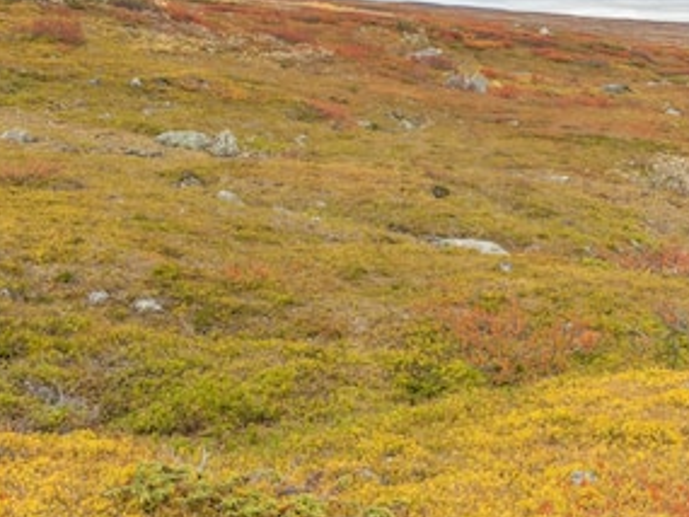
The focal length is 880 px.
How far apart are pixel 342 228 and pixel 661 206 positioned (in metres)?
16.0

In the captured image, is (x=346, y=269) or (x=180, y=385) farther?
(x=346, y=269)

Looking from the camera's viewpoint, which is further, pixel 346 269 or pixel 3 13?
pixel 3 13

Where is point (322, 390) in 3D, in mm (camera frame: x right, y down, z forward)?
(-377, 2256, 15360)

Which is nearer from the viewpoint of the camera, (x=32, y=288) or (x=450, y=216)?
(x=32, y=288)

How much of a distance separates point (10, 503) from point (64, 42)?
147ft

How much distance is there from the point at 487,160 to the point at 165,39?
90.5ft

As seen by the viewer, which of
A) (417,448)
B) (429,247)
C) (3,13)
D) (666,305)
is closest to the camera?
(417,448)

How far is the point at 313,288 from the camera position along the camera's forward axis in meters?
19.4

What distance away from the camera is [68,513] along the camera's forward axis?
995cm

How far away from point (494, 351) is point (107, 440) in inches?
306

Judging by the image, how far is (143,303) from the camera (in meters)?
17.4

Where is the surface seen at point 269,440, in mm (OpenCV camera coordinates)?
(-1142, 2765, 13606)

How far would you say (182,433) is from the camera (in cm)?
1381

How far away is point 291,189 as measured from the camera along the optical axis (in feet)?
93.5

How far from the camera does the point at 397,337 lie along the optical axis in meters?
17.6

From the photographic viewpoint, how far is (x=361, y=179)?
3073cm

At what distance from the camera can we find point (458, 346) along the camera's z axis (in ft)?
56.8

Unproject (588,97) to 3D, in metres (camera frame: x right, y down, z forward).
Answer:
(17.56, -11.60, 63.21)

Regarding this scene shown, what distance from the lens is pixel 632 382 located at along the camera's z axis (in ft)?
52.0

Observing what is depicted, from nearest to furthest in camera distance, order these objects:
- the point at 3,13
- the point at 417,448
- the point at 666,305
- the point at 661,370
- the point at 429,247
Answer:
the point at 417,448 < the point at 661,370 < the point at 666,305 < the point at 429,247 < the point at 3,13

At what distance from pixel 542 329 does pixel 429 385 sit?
3.57 metres

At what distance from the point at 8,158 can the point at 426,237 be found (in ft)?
42.8
